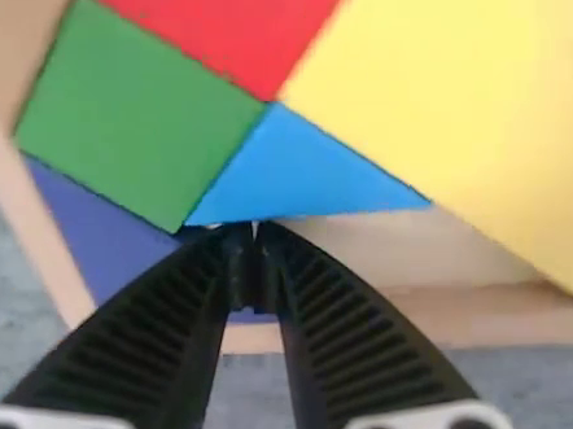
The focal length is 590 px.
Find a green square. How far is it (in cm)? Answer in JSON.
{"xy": [125, 115], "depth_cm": 12.1}
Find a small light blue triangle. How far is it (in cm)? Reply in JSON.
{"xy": [289, 169], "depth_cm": 12.3}
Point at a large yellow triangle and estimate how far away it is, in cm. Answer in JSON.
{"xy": [447, 68], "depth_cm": 10.9}
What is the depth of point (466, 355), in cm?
14.9
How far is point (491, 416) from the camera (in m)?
0.074
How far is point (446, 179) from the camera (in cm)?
12.1
